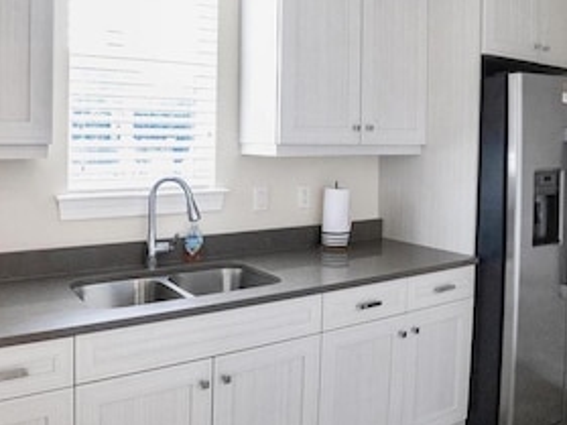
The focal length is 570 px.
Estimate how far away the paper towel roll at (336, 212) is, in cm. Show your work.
Edges: (334, 185), (334, 248)
True span ≈ 31.9 cm
Span in the image = 248 − 185 = 63 px
Distance = focal length × true span / span in the image = 570 × 31.9 / 63 = 288.6 cm
